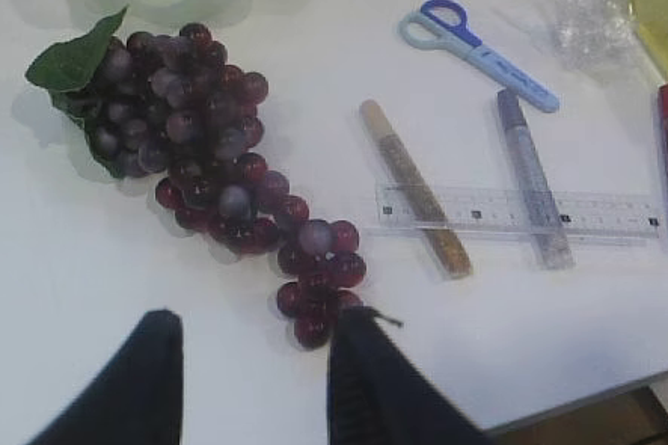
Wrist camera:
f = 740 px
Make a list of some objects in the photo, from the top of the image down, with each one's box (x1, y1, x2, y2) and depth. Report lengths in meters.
purple grape bunch: [72, 23, 366, 348]; 0.395 m
blue-gray pen: [498, 89, 575, 270]; 0.419 m
brown pen: [360, 100, 472, 279]; 0.411 m
clear plastic ruler: [375, 184, 662, 241]; 0.425 m

